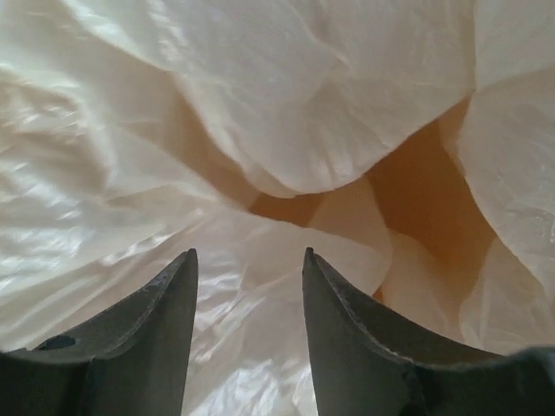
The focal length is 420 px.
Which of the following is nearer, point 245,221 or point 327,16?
point 327,16

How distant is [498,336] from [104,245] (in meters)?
0.159

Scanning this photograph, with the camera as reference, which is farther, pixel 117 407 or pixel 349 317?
pixel 349 317

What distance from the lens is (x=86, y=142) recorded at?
139mm

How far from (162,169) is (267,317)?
70 millimetres

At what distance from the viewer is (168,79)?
0.147 m

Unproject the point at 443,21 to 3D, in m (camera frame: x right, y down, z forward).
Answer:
(0.054, -0.061, 0.140)

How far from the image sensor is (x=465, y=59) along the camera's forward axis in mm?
149

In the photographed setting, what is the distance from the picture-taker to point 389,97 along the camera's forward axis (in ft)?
0.523

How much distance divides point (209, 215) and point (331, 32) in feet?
0.257

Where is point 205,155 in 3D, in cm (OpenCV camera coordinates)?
(-3.0, -2.1, 16.9)

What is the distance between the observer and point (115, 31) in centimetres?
13.0

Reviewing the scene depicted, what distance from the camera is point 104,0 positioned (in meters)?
0.126

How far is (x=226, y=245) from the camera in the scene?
163mm

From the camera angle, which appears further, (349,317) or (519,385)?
(349,317)

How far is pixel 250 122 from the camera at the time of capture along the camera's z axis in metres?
0.157

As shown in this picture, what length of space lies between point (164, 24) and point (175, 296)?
0.086 m

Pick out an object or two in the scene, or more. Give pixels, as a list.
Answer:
- crumpled bag [129,175]
